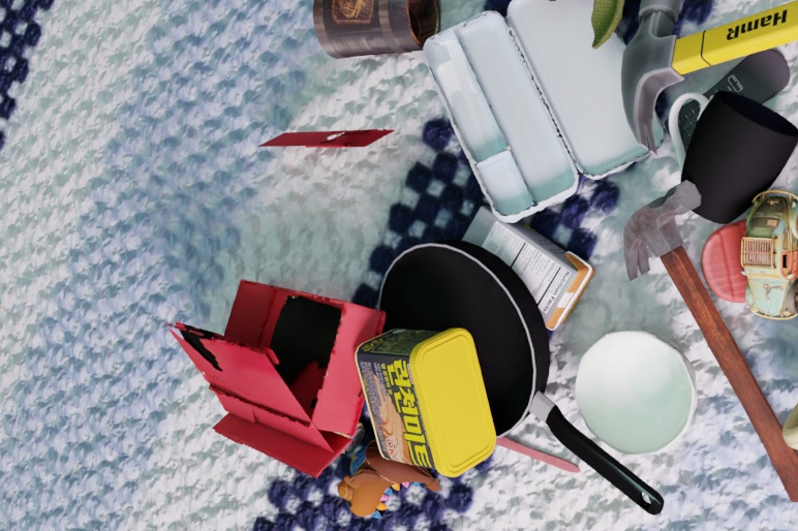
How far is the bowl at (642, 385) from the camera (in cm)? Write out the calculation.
Endpoints: (635, 330), (635, 455)
Actual span: about 11.6 cm
Span in pixels = 455 - 330 = 125 px
Focal length: about 950 px
Distance = focal length * actual span / span in pixels = 950 * 11.6 / 125 = 88.2 cm
